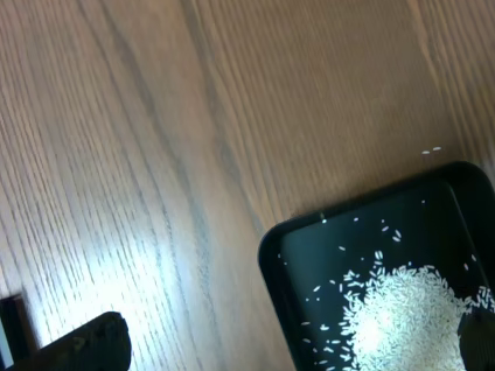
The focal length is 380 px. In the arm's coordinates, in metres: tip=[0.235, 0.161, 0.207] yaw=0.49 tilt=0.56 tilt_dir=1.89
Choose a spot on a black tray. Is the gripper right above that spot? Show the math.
Black tray: at (441, 208)
Where the gripper would land: (262, 262)
Offset right in the image ≈ 0.152 m
Offset up in the image ≈ 0.047 m
Image right, in the arm's axes = (cos(yaw), sin(yaw)) = (cos(0.49), sin(0.49)) = (0.882, 0.471)
Image up, in the arm's axes = (-sin(yaw), cos(yaw)) = (-0.471, 0.882)
Move = offset right · image right + offset up · image up = 0.152 · (0.882, 0.471) + 0.047 · (-0.471, 0.882) = (0.112, 0.113) m
Goal = tip + move = (0.235, 0.161) + (0.112, 0.113) = (0.347, 0.274) m
Length of the move = √(0.112² + 0.113²) = 0.159 m
Lined up (within 0.02 m)? 0.159 ≥ 0.02, so no
